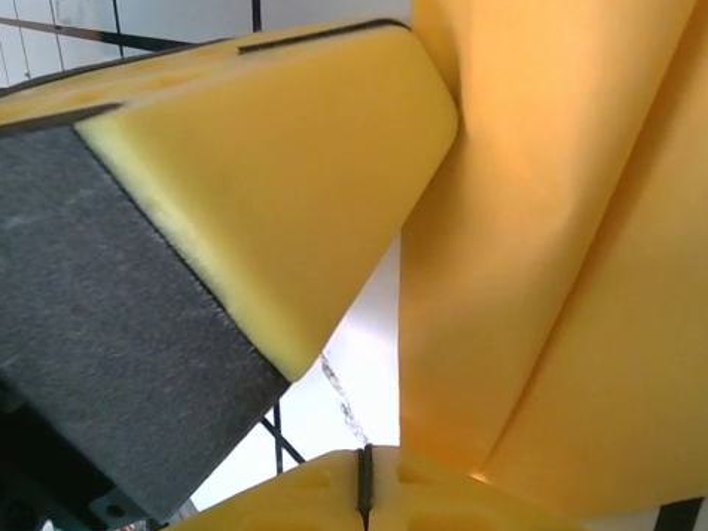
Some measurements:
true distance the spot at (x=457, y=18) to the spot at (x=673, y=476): 6.1 cm
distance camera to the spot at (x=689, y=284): 6.2 cm
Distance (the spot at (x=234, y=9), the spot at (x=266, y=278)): 9.0 cm
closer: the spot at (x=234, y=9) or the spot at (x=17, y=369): the spot at (x=17, y=369)
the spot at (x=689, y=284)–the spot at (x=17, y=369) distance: 7.5 cm
